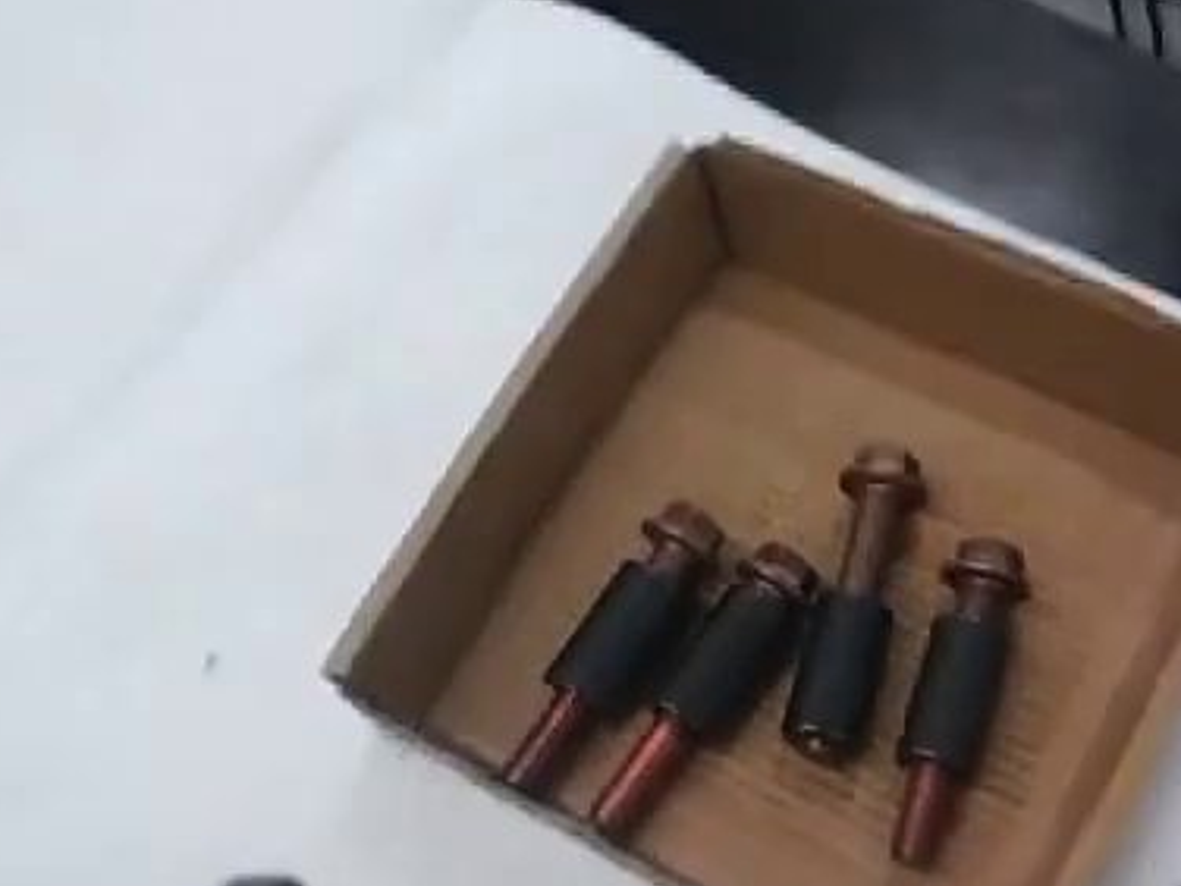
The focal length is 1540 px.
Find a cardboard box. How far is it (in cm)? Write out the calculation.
Position in the image: (488, 510)
Edges: (510, 380), (1169, 728)
Apparent size = sqrt((1169 - 510)^2 + (728 - 380)^2) = 745 px
True size ≈ 15.8 cm
Depth = focal length * true size / apparent size = 1540 * 15.8 / 745 = 32.7 cm
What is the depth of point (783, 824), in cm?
34.0
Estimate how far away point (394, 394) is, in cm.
38.6
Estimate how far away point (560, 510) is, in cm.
37.1
